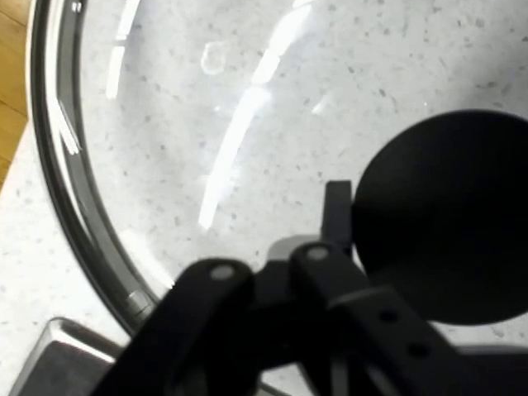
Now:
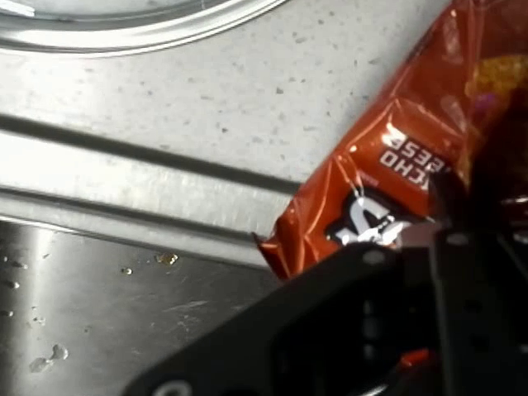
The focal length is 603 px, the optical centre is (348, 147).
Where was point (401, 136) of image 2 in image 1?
out of view
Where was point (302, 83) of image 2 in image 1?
out of view
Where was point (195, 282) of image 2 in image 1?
out of view
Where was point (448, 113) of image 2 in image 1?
out of view
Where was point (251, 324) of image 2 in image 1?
on the gripper
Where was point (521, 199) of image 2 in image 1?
out of view
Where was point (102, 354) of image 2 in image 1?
out of view
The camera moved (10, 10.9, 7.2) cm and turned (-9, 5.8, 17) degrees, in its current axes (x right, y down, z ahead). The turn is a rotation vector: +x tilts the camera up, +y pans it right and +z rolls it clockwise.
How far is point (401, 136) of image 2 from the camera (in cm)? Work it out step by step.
In image 1: out of view, so can't triangulate
Depth by eye ≈ 16.0 cm
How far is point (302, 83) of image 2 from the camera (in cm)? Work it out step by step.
In image 1: out of view, so can't triangulate
Depth by eye ≈ 22.6 cm
